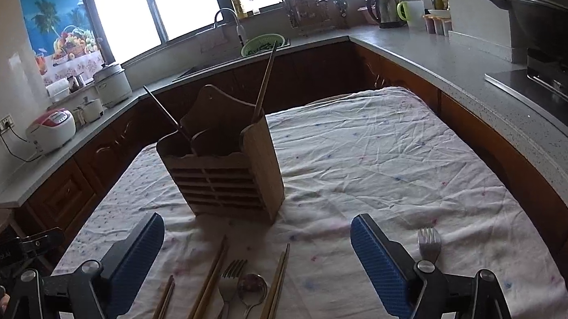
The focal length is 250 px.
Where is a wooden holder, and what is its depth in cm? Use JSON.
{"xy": [226, 173], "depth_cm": 30.7}
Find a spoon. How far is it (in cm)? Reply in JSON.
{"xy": [251, 288], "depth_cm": 23.1}
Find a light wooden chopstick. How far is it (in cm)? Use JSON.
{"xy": [212, 275], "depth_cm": 27.2}
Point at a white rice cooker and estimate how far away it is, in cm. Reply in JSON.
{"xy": [111, 82], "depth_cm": 159.5}
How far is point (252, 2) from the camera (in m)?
1.754
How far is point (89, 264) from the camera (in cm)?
6.8
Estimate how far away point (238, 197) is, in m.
0.326
